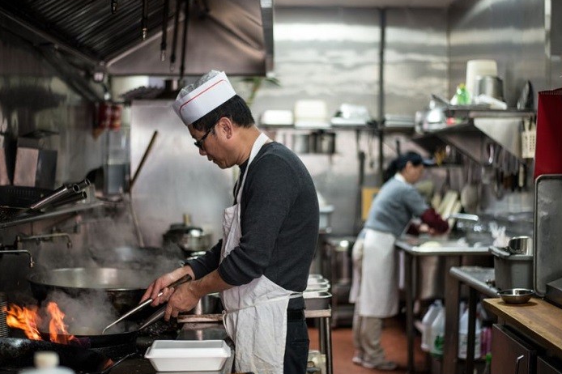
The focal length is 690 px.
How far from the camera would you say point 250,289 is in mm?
2551

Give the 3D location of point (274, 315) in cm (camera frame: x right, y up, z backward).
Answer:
(-3, -48, -256)

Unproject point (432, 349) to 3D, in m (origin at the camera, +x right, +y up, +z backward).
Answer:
(1.17, -1.25, -5.31)

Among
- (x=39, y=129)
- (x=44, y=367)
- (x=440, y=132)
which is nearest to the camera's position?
(x=44, y=367)

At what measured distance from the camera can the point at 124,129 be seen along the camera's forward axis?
6.64 m

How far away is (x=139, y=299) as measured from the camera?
106 inches

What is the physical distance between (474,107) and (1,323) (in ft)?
12.7

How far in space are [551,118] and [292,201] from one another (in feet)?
5.74

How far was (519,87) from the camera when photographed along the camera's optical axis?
562 cm

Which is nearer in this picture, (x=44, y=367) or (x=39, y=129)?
(x=44, y=367)

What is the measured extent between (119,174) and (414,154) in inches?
99.1

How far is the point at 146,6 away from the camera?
3.50 meters

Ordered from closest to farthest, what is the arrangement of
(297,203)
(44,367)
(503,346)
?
(44,367)
(297,203)
(503,346)

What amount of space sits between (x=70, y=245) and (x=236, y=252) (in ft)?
4.88

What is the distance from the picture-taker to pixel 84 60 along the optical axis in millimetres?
4789

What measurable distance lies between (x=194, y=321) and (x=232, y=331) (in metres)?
0.36

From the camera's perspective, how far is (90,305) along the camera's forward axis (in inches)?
107

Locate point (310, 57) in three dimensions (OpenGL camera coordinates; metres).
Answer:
(0.34, 1.48, -7.85)

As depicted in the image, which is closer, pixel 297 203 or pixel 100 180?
pixel 297 203

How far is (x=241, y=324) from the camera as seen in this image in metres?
2.56

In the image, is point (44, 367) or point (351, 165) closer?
point (44, 367)

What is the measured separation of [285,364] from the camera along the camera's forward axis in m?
2.64

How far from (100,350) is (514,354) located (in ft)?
6.18
